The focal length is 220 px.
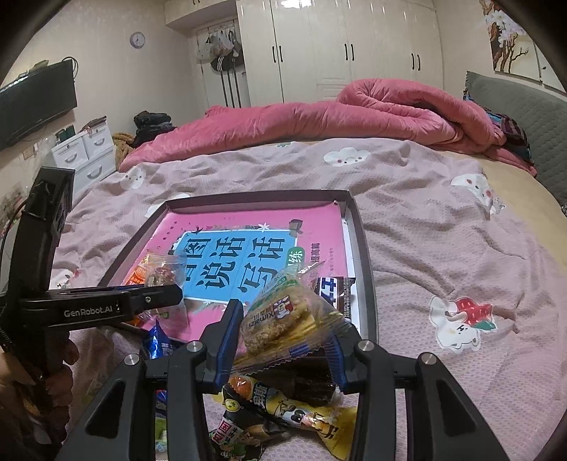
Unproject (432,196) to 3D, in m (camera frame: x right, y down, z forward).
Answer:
(0.234, -0.079, 0.270)

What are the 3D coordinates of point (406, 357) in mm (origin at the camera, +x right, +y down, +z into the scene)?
(52, 45, 71)

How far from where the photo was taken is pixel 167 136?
721 millimetres

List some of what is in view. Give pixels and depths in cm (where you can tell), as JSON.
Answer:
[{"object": "grey headboard", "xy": [524, 117]}, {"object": "dark chocolate bar", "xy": [336, 294], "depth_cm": 17.3}, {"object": "clear green-printed cracker packet", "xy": [287, 318]}, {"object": "box", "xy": [365, 255], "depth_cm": 19.6}, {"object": "rolled pink quilt", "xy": [319, 113], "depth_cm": 59.6}]

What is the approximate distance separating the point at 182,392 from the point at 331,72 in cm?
269.6

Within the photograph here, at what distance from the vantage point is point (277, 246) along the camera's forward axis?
0.26 metres

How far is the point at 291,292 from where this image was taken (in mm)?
98

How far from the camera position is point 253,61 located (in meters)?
1.80

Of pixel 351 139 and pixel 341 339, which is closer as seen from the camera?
pixel 341 339

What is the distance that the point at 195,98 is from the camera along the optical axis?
2.51m

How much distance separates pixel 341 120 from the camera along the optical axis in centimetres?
58.5

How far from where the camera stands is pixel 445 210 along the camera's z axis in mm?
232

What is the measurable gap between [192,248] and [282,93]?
251.9 centimetres

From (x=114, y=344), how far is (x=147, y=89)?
2.73m

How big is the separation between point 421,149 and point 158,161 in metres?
0.77

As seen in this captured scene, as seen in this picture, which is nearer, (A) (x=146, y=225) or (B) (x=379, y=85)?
(A) (x=146, y=225)

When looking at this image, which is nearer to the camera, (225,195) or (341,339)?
(341,339)

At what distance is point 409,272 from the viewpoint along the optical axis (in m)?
0.20
